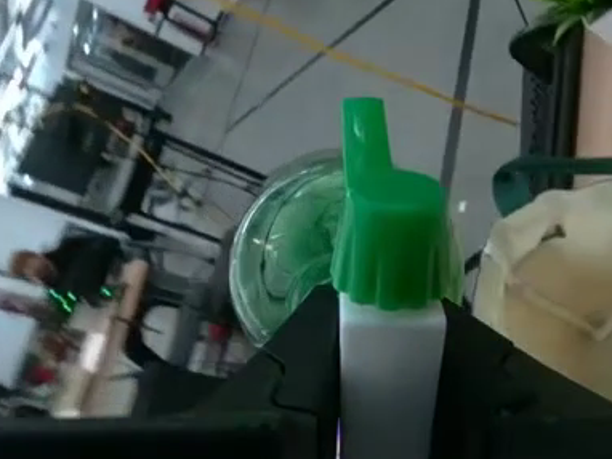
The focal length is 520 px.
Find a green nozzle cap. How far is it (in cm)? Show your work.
Location: (391, 256)
Opposite edges: (344, 201), (443, 208)
Apparent size = sqrt((443 - 344)^2 + (208 - 201)^2) = 99 px
Actual size ≈ 1.4 cm
Distance from the camera = focal length * actual size / apparent size = 520 * 1.4 / 99 = 7.4 cm
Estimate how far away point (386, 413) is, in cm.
8.0
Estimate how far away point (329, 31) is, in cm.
379.5
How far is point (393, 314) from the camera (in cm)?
7.6
